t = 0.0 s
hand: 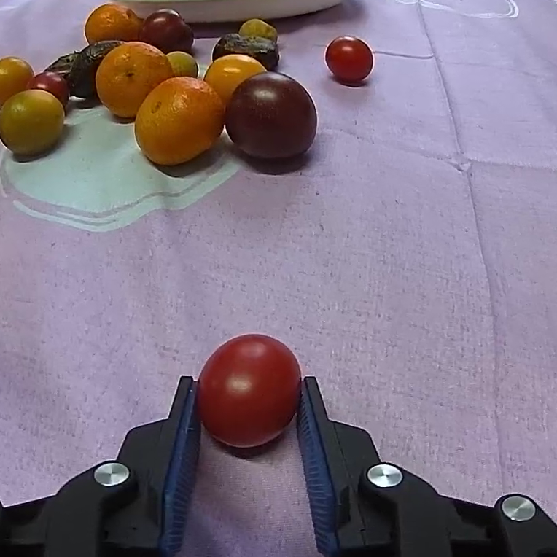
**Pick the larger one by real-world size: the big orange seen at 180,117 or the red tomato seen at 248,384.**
the big orange

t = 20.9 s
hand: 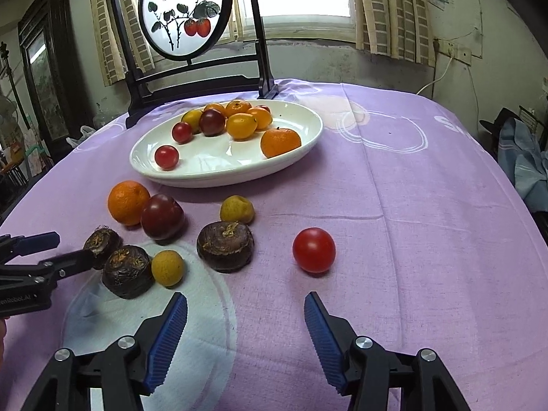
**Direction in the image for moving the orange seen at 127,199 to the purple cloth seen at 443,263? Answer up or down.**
down

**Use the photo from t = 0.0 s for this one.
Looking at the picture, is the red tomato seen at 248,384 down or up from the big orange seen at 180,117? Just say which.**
down

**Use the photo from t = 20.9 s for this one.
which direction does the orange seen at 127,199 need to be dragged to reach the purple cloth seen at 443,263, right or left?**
right

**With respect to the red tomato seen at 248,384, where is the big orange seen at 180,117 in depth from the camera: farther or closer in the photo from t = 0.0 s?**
farther

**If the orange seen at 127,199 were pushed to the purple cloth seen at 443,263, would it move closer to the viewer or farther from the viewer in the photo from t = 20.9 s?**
closer

